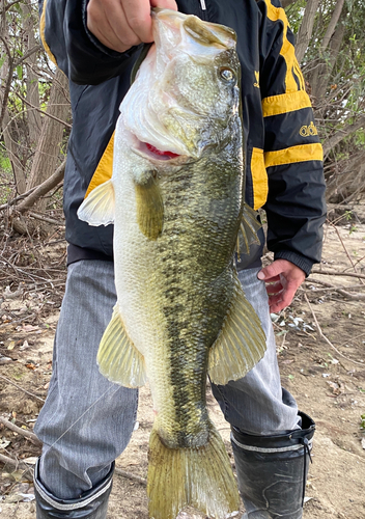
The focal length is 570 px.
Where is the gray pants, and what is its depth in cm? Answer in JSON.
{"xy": [110, 406], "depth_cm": 105.1}
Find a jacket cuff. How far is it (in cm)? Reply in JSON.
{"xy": [296, 260], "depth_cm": 122.2}
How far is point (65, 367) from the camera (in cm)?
104.4
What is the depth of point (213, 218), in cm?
88.8
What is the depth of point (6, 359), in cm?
179.7
